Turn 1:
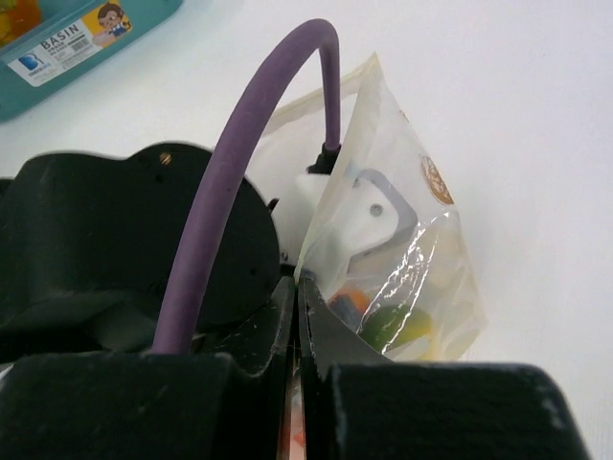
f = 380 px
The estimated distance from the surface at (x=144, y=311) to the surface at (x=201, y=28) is 43.3 centimeters.
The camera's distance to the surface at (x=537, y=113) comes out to 36.7 centimeters.
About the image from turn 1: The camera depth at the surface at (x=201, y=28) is 43.6 centimeters.
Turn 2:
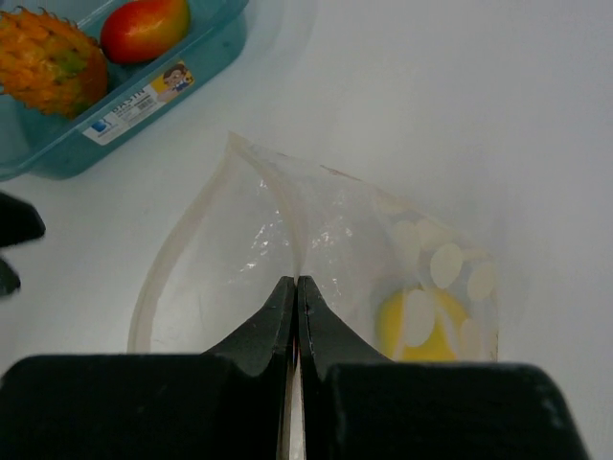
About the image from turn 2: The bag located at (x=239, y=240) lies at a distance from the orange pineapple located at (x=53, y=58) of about 26.0 centimeters.
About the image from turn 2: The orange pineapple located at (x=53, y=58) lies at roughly 37.0 centimeters from the camera.
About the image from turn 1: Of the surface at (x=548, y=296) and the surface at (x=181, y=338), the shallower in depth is the surface at (x=181, y=338).
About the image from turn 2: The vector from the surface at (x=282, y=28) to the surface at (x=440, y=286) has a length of 34.1 centimeters.
